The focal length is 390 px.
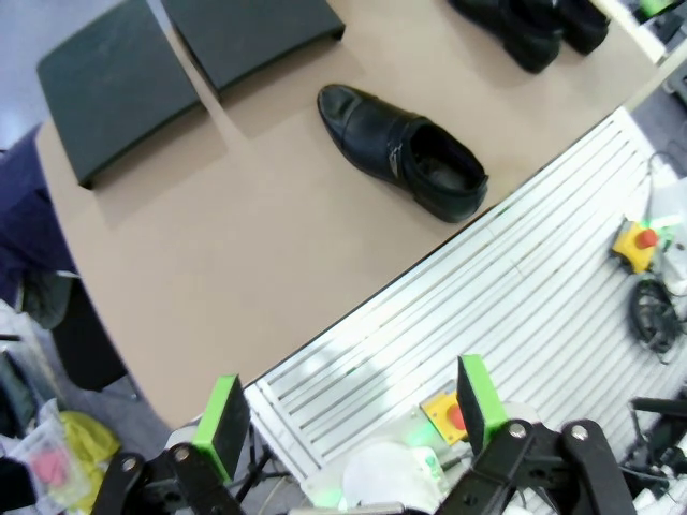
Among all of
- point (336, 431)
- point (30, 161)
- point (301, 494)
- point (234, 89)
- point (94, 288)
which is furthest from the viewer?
point (301, 494)

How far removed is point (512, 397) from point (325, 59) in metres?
0.655

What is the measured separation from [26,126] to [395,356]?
227.1 centimetres

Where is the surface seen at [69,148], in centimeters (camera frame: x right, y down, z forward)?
(-39.9, -16.8, 44.7)

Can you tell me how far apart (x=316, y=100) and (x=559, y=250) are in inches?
20.34

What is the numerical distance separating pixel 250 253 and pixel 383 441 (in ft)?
1.205

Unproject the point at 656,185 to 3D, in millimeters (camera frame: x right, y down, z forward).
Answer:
(716, -183, 680)

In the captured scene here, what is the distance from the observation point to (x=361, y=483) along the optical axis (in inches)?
19.98

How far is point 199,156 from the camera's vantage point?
529mm

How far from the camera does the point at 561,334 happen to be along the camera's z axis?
64.4 centimetres

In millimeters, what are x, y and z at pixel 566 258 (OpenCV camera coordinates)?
(423, -12, 665)

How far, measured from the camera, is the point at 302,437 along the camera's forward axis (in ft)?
1.991

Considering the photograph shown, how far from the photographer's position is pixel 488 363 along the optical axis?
63.3cm

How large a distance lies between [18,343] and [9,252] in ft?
3.165

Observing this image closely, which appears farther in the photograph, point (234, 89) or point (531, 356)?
point (531, 356)

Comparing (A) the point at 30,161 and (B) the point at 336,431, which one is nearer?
(B) the point at 336,431

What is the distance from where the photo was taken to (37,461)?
1094 millimetres

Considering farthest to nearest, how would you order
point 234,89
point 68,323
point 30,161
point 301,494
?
point 301,494
point 68,323
point 30,161
point 234,89

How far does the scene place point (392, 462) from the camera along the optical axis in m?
0.528

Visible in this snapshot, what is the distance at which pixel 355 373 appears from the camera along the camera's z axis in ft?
2.056

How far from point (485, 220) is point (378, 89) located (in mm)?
300

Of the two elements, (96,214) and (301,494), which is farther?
(301,494)

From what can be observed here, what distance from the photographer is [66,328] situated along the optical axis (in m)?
0.968
